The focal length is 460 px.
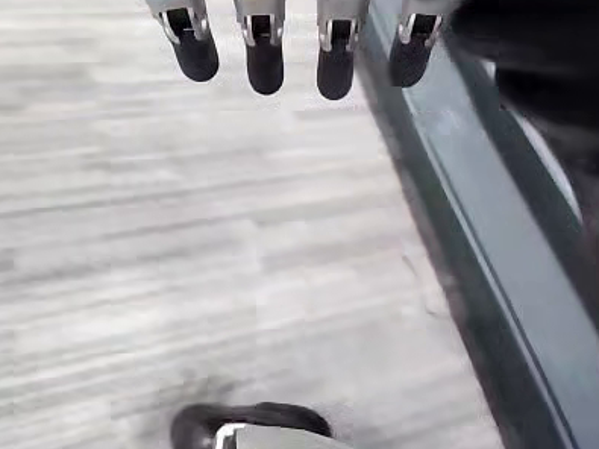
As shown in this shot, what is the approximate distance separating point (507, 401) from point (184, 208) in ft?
1.71

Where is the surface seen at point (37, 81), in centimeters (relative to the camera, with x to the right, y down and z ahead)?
(-39.8, -21.9, 71.7)

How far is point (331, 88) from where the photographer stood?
0.584 ft

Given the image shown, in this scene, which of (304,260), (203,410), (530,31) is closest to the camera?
(530,31)

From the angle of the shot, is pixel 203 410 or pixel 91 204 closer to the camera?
pixel 203 410

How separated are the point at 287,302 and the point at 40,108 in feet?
1.52

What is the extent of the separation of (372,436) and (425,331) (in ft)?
0.51

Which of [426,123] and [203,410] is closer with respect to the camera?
[203,410]

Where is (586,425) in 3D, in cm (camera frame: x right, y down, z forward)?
(31.7, 22.1, 51.4)

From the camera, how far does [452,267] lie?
707mm

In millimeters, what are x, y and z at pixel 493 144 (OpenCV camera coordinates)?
(278, -113, 645)

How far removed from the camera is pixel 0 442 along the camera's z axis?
53.6 centimetres

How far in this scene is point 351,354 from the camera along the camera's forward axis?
63.1cm

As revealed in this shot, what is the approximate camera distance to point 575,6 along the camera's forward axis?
0.06 m

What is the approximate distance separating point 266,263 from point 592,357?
1.377ft

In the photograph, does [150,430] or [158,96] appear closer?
[150,430]

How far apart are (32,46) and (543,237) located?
31.88 inches

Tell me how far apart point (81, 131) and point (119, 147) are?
61mm

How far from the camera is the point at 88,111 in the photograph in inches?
27.94

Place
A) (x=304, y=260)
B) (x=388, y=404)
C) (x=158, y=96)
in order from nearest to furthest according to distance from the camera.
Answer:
(x=388, y=404)
(x=304, y=260)
(x=158, y=96)

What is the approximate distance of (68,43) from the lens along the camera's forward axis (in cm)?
75.5

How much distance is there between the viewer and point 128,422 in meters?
0.56

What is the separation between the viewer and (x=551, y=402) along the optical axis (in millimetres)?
541
